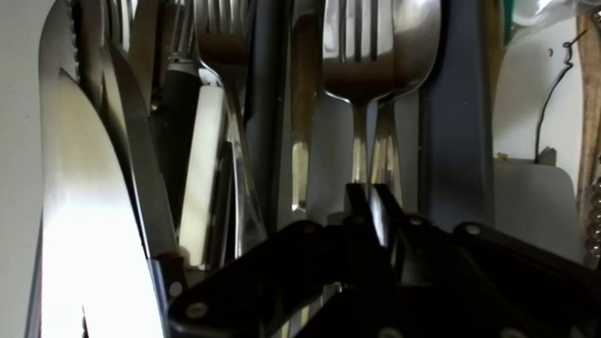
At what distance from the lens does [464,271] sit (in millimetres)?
92

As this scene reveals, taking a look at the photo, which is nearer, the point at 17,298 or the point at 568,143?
the point at 17,298

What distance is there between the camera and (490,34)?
0.20m

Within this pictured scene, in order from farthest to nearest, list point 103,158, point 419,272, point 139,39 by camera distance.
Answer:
point 139,39 > point 103,158 > point 419,272

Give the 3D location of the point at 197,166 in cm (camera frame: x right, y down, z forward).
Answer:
(-5.9, -0.2, 19.2)

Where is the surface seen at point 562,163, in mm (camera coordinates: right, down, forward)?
(163, -5, 216)

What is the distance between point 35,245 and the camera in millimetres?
195

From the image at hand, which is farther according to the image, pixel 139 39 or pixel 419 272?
pixel 139 39

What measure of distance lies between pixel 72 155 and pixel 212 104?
0.250 feet

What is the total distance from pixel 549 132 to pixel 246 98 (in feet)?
0.62

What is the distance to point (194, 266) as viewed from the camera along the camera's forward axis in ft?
0.61

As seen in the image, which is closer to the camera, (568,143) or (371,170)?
(371,170)

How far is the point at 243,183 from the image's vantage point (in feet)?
0.61

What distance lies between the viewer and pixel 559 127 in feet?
0.72

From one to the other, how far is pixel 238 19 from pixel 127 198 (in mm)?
114

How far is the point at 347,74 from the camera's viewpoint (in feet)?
0.62

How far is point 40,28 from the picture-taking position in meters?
0.21

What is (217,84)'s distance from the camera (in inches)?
7.80

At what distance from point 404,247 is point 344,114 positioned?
0.11 meters

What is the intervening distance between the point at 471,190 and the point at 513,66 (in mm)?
106

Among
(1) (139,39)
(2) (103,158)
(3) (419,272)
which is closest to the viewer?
(3) (419,272)

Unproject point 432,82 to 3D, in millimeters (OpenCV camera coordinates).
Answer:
(76, -52, 204)

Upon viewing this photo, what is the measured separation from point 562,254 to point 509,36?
0.418 ft
